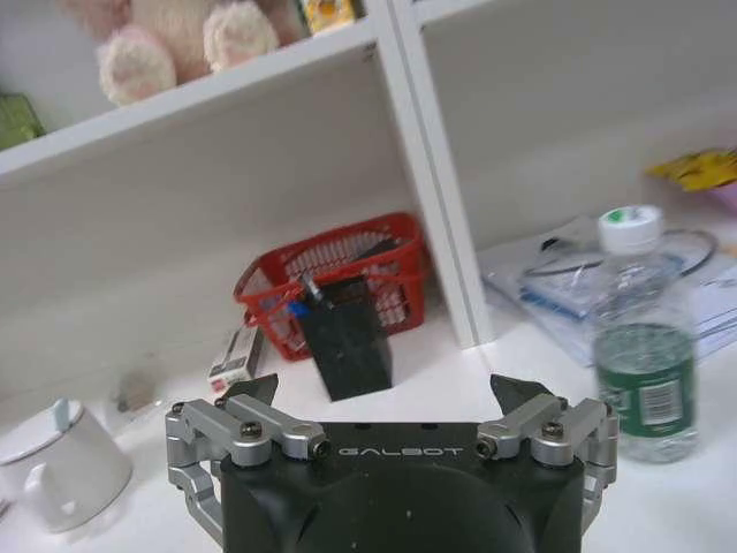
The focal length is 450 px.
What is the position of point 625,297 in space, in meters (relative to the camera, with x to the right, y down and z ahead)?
(0.160, 0.010, 0.274)

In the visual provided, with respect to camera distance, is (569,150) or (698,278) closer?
(698,278)

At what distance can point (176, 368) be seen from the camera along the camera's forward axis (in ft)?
2.29

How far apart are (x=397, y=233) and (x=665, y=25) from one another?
1.449 feet

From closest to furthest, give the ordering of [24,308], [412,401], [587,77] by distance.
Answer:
[412,401] → [587,77] → [24,308]

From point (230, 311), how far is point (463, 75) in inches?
19.71

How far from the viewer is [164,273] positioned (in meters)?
0.71

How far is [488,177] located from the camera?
26.23 inches

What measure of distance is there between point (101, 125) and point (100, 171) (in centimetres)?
28.6

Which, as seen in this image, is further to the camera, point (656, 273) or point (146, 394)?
point (146, 394)

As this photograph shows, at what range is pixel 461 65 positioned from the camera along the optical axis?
0.60 meters

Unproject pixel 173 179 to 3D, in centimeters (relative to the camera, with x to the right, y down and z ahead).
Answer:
(-27.8, -14.8, 65.6)

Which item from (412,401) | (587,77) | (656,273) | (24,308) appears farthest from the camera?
(24,308)

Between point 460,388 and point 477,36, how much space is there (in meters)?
0.46

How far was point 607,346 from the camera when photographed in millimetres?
291

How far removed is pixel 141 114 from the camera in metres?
0.40

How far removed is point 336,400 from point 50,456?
27.4cm

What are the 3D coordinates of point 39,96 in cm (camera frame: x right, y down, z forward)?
(-44.5, -25.4, 61.5)

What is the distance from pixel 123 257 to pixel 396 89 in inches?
20.64

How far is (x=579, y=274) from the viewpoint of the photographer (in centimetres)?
49.2

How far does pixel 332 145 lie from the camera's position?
641 millimetres

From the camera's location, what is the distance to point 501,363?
463 millimetres

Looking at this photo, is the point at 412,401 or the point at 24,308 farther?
the point at 24,308
